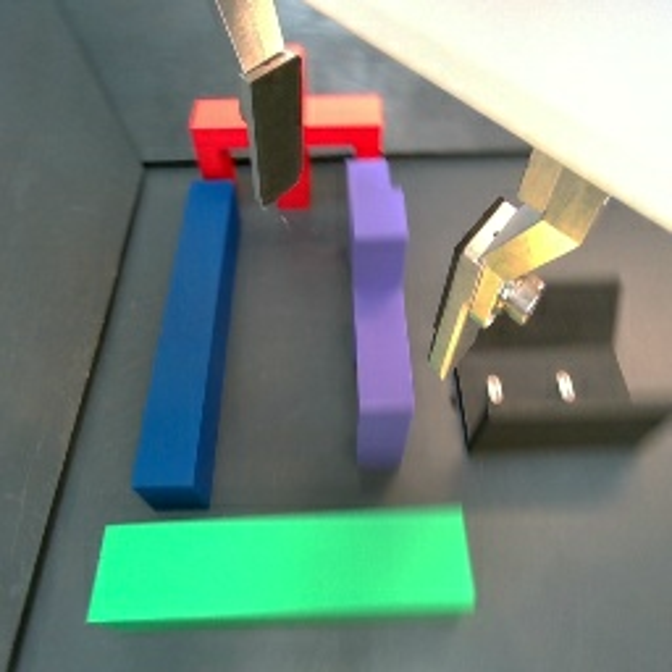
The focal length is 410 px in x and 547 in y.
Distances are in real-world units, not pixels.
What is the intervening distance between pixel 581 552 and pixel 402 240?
0.18 meters

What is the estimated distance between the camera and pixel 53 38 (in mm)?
362

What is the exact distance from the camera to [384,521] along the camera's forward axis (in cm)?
22.5

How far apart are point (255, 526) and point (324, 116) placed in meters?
0.24

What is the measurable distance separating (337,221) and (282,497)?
19.3 centimetres

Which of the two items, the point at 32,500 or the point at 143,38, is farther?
the point at 143,38

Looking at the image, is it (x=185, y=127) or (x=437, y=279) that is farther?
(x=185, y=127)

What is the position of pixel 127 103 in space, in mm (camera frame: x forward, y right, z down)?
(395, -195, -171)

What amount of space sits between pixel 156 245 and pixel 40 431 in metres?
0.15

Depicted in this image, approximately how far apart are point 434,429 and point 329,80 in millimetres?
263

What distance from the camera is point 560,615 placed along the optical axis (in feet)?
0.77

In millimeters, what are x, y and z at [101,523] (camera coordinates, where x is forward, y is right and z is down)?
(264, -147, 90)

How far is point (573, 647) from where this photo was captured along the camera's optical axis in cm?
22.9

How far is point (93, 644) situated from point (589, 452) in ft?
1.06

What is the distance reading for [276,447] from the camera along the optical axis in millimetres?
283

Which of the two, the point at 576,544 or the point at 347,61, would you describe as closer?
the point at 576,544

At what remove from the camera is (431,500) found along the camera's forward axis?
0.27 m

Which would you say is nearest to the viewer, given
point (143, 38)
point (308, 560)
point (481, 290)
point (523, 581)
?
point (481, 290)

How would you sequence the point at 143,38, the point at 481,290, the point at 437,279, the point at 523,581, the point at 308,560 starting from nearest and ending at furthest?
1. the point at 481,290
2. the point at 308,560
3. the point at 523,581
4. the point at 437,279
5. the point at 143,38

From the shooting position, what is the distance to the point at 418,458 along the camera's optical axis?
27.8 cm

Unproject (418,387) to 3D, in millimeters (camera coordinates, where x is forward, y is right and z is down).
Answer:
(300, 66, 26)

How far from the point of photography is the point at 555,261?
0.35 meters

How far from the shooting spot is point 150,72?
388 millimetres
